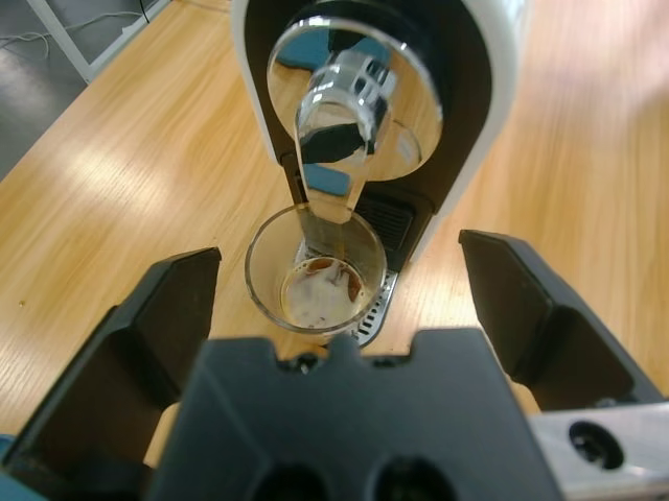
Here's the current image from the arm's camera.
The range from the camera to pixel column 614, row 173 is 309 mm.
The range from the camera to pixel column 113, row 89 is 348 mm.
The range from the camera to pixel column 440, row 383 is 49 mm.
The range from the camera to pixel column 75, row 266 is 271 mm.
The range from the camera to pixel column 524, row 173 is 309 mm.
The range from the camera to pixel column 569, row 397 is 72 mm.
